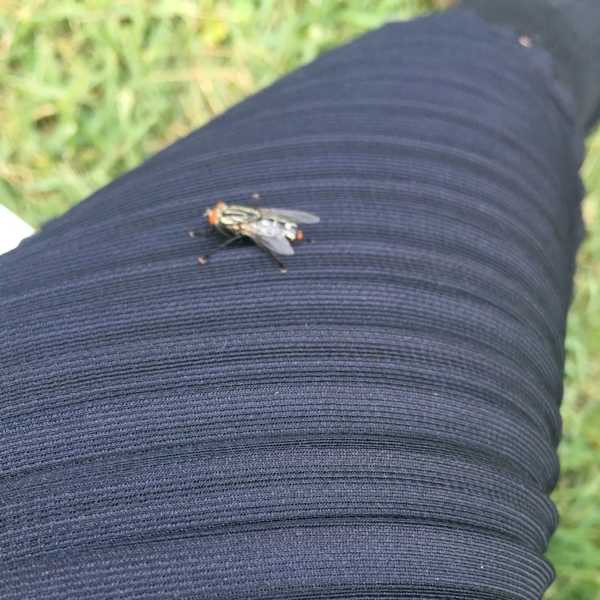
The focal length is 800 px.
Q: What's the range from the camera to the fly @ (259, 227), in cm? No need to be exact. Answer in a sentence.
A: Seen from the camera, the fly @ (259, 227) lies at a depth of 9 centimetres.
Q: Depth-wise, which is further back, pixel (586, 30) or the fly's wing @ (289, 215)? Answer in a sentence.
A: Between pixel (586, 30) and the fly's wing @ (289, 215), the one lying at greater depth is pixel (586, 30).
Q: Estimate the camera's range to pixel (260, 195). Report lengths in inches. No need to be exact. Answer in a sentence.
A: From the viewpoint of this photo, pixel (260, 195) is 4 inches away.
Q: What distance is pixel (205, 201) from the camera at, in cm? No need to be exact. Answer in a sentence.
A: From the viewpoint of this photo, pixel (205, 201) is 10 centimetres away.
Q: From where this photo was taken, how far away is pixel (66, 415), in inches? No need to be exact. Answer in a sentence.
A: The camera sees pixel (66, 415) at a depth of 3 inches.
